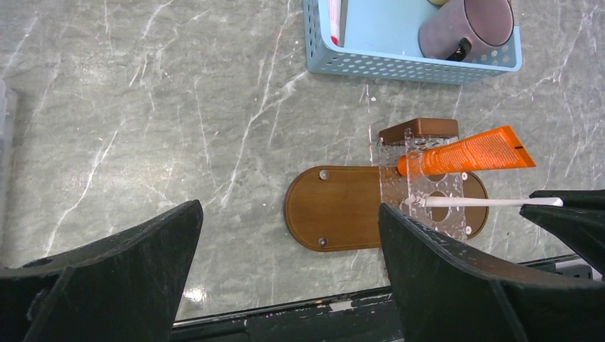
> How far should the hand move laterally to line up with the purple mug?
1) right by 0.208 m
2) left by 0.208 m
1) right by 0.208 m
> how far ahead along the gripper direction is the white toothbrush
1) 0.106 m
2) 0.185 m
1) 0.106 m
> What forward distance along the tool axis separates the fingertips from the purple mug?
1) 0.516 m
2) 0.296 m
2) 0.296 m
